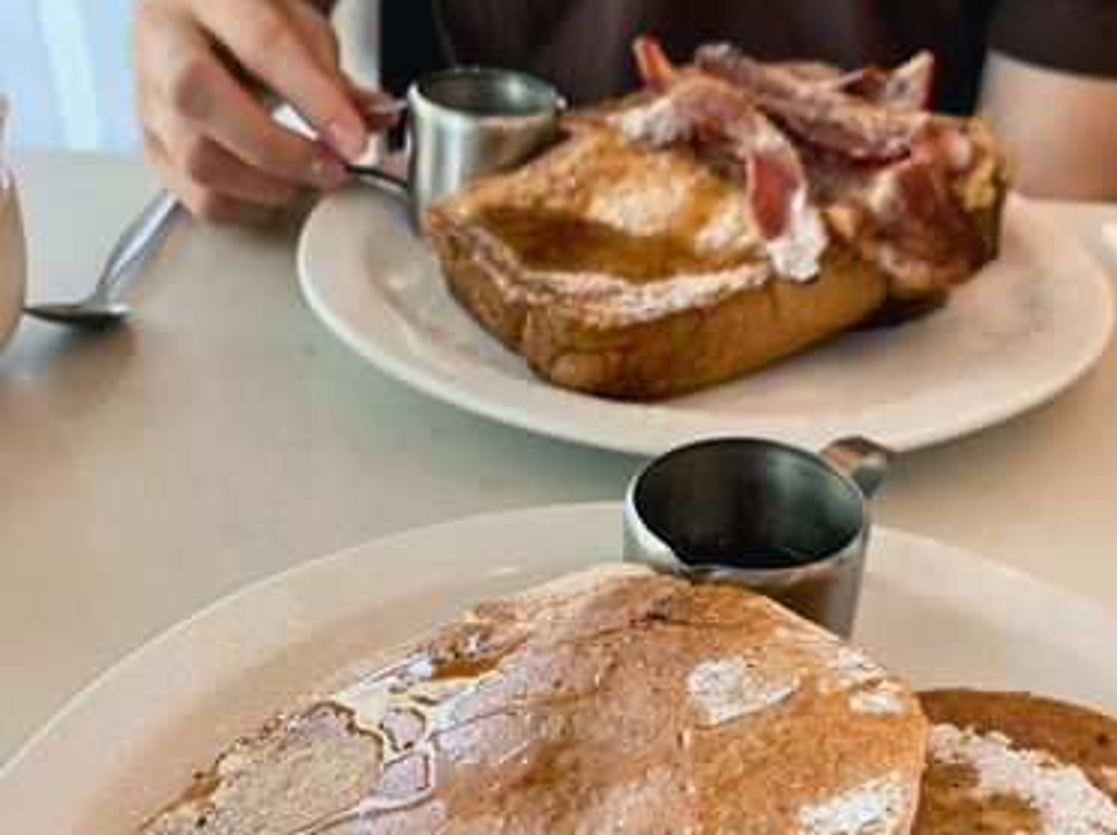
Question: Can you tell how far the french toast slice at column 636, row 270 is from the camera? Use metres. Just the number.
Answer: 0.646

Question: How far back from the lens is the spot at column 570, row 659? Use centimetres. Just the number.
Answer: 46.6

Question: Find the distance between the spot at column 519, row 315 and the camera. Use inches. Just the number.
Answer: 24.7

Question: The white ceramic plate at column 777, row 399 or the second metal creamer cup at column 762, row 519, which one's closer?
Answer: second metal creamer cup

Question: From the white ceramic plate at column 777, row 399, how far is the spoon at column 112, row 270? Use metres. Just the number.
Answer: 0.229

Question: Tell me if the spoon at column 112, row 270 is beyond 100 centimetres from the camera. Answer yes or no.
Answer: No.

